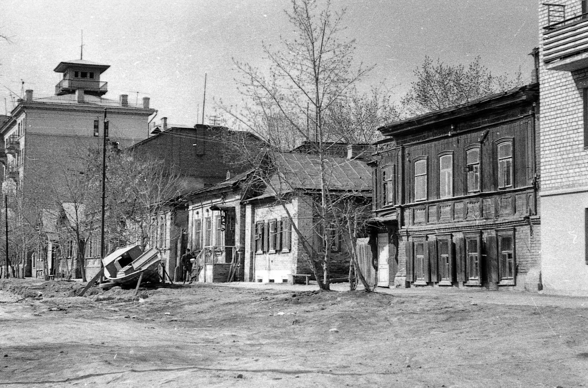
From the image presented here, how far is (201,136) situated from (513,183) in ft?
132

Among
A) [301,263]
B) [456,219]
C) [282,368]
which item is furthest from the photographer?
[301,263]

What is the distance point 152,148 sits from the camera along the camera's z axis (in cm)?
6207

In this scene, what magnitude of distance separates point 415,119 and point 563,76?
8.35 m

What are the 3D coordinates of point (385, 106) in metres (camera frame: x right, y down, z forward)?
(4.54, -4.35, 41.87)

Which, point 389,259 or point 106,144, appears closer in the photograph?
point 389,259

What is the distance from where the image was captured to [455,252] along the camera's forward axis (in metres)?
28.5

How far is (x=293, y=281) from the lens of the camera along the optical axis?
3799 cm

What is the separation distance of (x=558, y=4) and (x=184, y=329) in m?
13.1

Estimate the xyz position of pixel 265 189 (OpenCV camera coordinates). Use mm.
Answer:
(-1462, -222, 42952)

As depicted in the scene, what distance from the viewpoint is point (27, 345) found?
50.3 ft

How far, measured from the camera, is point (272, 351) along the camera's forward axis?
47.2ft

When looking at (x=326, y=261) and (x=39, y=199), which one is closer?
(x=326, y=261)

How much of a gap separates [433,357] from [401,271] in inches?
783

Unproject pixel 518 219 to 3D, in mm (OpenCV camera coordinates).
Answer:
(6822, 761, 25703)

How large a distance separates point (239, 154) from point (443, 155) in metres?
8.87

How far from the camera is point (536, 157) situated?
2492 centimetres

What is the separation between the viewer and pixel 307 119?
75.5ft

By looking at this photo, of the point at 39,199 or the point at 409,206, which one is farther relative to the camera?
the point at 39,199

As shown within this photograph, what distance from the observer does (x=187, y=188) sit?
2424 inches

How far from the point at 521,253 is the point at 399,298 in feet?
21.3

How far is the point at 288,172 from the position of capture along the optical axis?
32.7 meters

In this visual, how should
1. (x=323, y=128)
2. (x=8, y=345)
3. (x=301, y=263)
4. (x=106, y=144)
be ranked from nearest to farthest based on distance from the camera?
(x=8, y=345) < (x=323, y=128) < (x=301, y=263) < (x=106, y=144)
